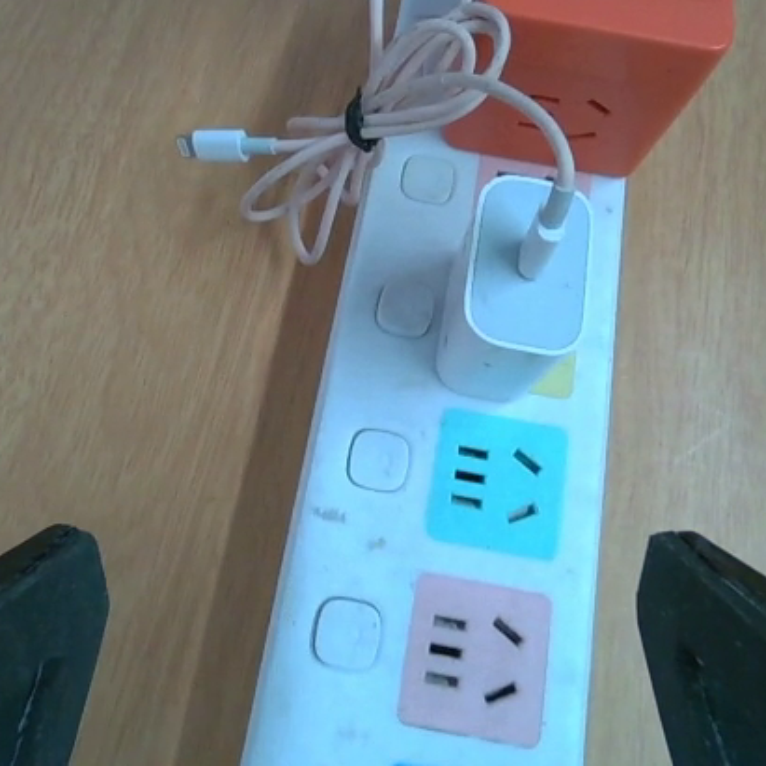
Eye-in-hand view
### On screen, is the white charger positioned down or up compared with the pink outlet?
Up.

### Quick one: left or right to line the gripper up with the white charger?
Right.

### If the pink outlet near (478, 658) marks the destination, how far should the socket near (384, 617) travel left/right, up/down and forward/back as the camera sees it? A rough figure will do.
Right 2 centimeters, down 1 centimeter, back 0 centimeters.

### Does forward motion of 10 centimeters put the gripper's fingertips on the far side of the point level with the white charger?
Yes.

